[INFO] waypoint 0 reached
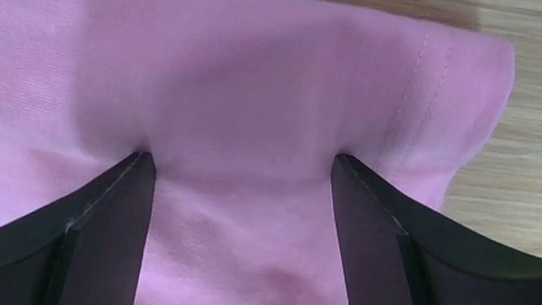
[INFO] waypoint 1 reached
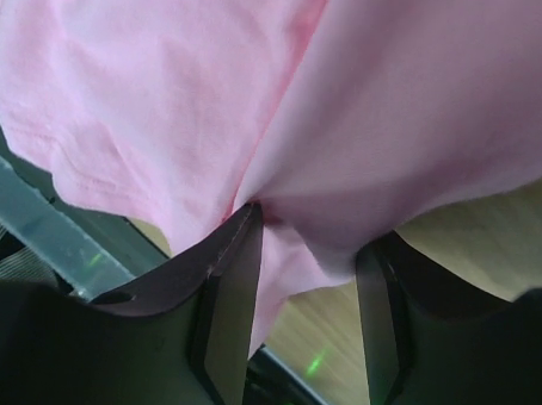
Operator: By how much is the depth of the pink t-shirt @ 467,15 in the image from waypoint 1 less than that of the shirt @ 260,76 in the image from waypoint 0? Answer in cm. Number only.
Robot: 4.2
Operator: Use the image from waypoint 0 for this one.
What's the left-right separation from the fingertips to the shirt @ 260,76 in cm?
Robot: right 0.6
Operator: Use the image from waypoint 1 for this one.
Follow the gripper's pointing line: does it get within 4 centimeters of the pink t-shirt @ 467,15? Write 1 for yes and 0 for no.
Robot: 0
